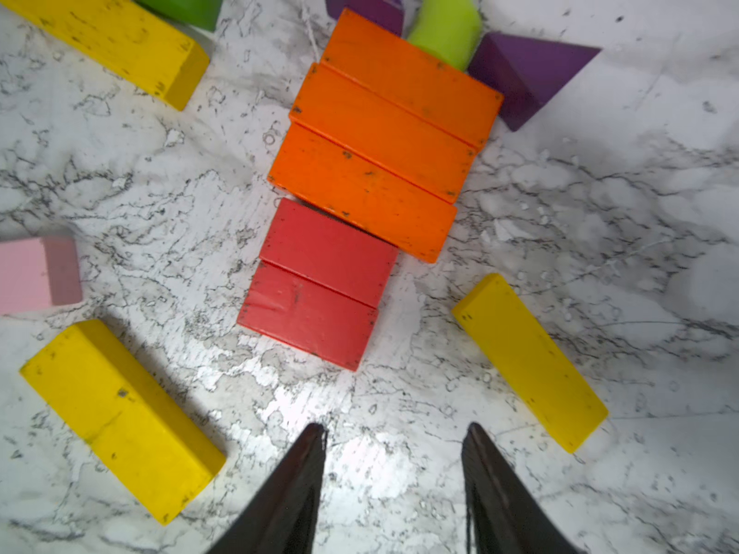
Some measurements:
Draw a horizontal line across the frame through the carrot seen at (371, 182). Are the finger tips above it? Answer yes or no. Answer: No.
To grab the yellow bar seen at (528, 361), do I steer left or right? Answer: I'd say right.
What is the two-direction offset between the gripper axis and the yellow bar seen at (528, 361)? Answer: Move 65 mm right and 20 mm down.
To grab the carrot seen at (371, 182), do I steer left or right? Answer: I'd say left.
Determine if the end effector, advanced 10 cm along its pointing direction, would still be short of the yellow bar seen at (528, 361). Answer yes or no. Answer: No.
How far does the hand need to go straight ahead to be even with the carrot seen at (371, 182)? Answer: 90 mm ahead.
